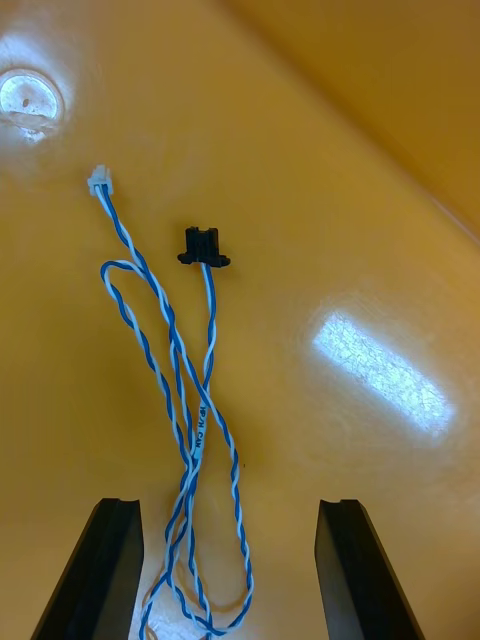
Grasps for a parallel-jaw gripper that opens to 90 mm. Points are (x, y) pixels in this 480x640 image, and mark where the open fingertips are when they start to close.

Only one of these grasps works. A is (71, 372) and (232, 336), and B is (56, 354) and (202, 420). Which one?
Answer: A

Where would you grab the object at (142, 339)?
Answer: [[118, 386], [201, 360]]

